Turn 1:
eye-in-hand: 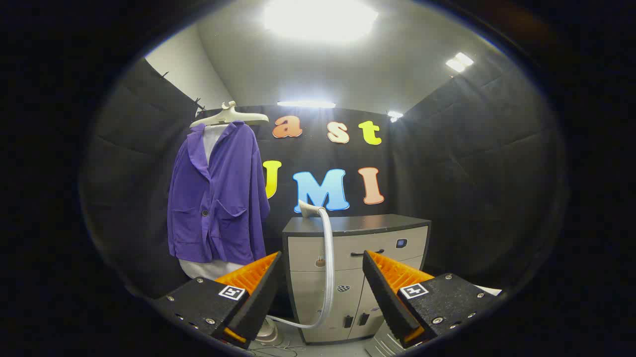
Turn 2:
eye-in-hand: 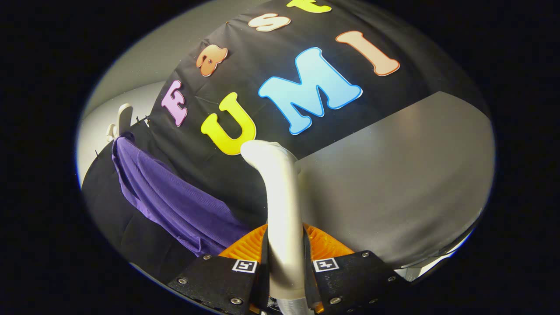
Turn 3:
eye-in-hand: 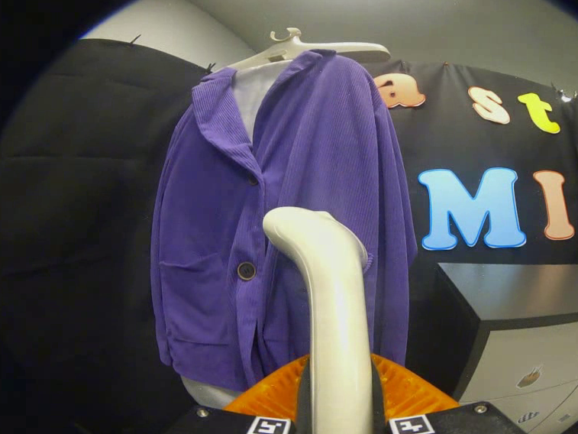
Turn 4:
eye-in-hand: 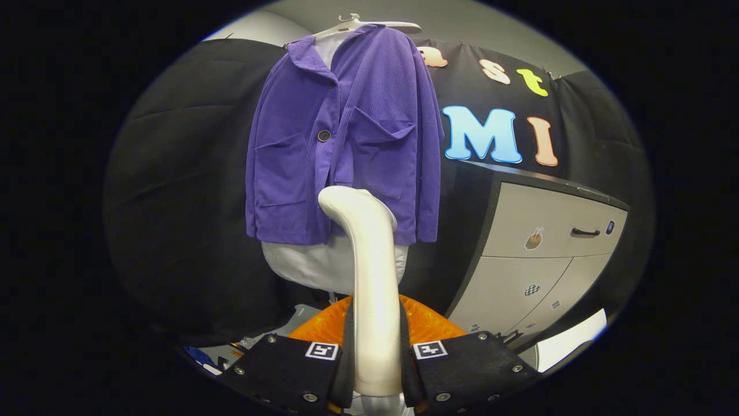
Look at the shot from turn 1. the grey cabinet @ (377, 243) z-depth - 45.2 cm
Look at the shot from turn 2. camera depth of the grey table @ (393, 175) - 15.8 cm
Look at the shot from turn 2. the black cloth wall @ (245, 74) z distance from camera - 53.1 cm
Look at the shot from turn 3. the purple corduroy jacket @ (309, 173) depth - 27.6 cm
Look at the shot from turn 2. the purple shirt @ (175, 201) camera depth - 21.2 cm
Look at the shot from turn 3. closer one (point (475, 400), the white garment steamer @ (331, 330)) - the white garment steamer @ (331, 330)
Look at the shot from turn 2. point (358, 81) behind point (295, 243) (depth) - 29.5 cm
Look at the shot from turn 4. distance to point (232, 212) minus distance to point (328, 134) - 44.6 cm
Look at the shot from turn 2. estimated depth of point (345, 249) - 8.1 cm
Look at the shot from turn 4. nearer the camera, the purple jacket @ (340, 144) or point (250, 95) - the purple jacket @ (340, 144)
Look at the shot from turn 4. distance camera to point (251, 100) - 64.2 cm
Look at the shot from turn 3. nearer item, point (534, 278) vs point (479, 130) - point (534, 278)
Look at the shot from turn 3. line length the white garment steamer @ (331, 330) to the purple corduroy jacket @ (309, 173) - 20.6 cm
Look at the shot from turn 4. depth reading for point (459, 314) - 35.2 cm
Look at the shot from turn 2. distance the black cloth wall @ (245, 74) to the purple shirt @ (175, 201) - 64.6 cm
